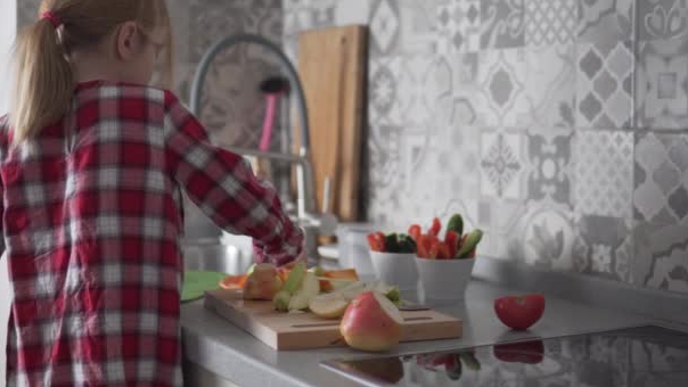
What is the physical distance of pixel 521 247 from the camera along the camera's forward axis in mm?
1748

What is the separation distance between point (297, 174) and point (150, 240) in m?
0.92

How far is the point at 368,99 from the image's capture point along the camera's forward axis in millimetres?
2215

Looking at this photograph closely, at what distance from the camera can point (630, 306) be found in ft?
4.91

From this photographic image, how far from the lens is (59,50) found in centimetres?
130

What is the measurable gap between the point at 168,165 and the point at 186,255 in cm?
99

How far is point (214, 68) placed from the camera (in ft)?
8.21

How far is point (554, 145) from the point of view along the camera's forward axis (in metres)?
1.65

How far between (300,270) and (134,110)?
35 cm

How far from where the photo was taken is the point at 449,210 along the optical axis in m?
1.93

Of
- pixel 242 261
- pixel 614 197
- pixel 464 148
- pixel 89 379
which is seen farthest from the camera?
pixel 242 261

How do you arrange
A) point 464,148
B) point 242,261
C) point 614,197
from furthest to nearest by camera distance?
point 242,261, point 464,148, point 614,197

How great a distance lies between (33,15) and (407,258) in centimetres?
113

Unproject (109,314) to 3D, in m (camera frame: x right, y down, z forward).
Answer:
(-0.30, 0.16, 1.26)

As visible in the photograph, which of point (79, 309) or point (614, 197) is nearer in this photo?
point (79, 309)

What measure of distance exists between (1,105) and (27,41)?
1.07 meters

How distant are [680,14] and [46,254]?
37.1 inches

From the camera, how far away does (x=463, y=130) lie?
1880 millimetres

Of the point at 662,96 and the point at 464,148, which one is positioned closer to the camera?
the point at 662,96

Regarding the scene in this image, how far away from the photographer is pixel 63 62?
130 cm

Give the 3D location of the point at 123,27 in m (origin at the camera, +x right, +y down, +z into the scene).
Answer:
(-0.30, -0.22, 1.32)

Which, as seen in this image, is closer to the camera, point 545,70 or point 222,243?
point 545,70

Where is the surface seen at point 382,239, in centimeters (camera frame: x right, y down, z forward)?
(7, 8, 169)
